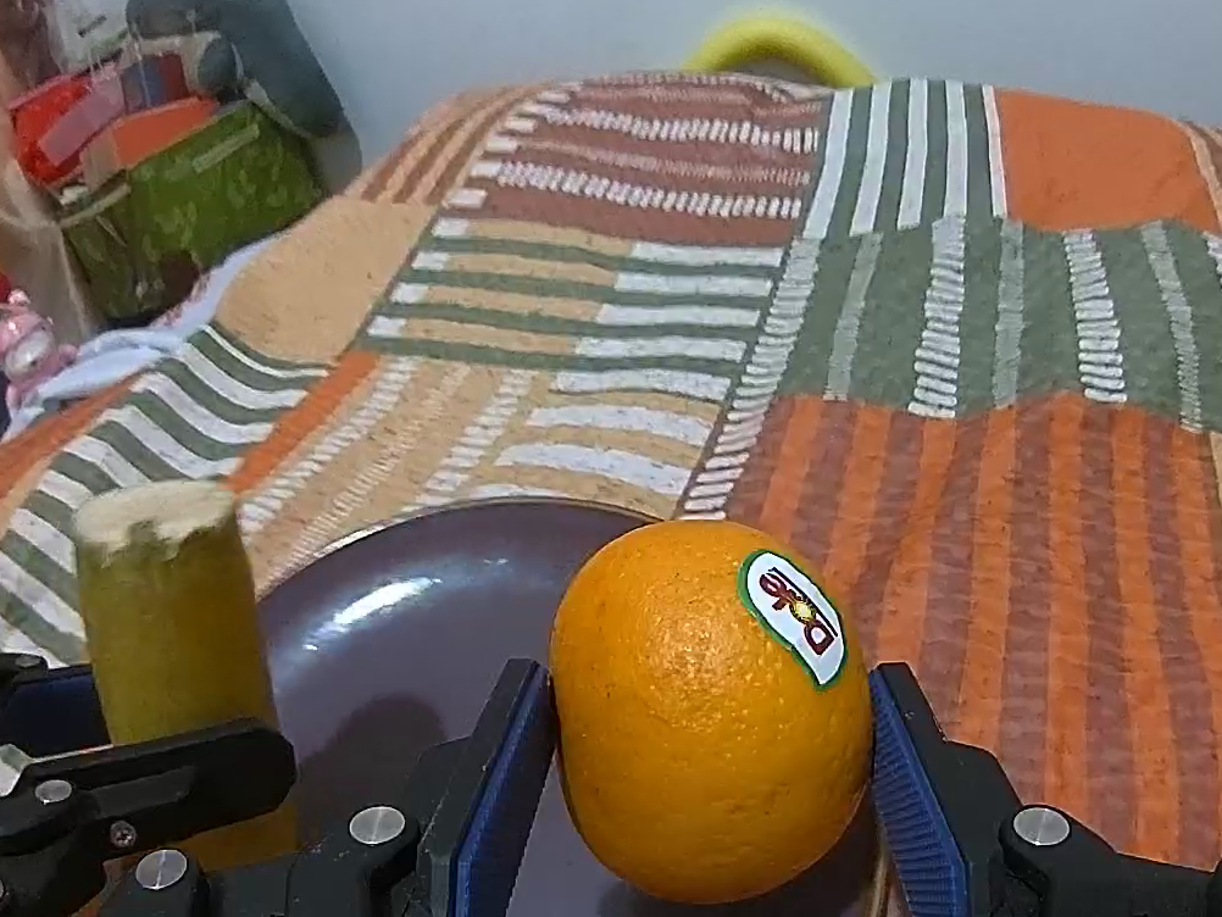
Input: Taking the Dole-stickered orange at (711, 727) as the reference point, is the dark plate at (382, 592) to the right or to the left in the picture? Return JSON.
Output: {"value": "left"}
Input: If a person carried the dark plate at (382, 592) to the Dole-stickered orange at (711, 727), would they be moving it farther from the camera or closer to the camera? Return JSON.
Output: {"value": "closer"}
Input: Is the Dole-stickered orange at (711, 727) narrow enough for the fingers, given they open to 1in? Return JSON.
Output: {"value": false}
